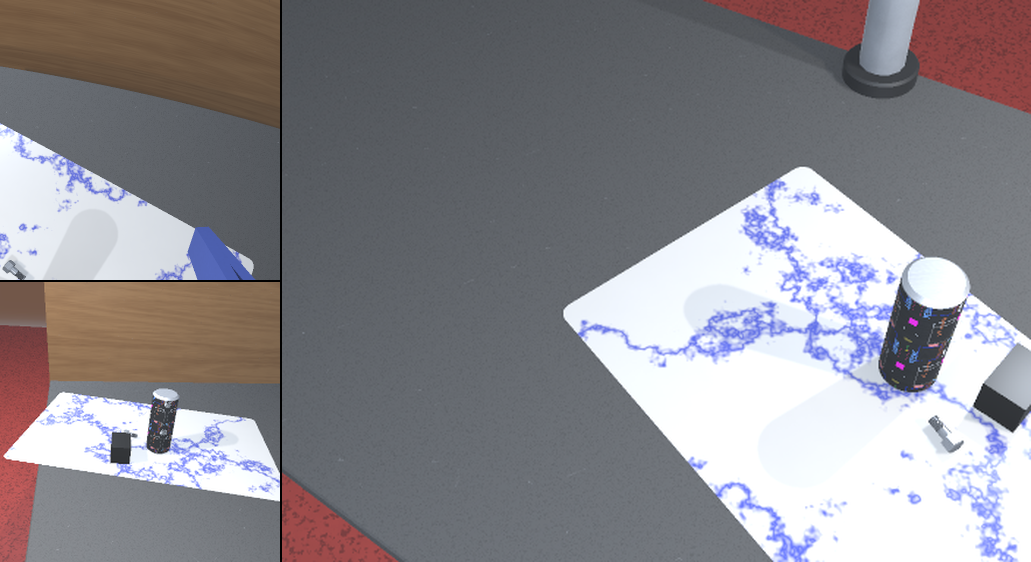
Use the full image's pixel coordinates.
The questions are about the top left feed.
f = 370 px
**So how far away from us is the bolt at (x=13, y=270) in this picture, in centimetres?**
44.7 cm

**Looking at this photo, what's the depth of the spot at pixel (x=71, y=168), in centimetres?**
55.3 cm

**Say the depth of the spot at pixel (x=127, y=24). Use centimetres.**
67.9 cm

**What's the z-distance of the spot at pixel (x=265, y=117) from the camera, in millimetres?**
903 mm

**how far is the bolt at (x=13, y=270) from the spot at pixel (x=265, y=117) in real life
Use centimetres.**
70.1 cm

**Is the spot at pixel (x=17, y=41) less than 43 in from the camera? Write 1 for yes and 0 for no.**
1

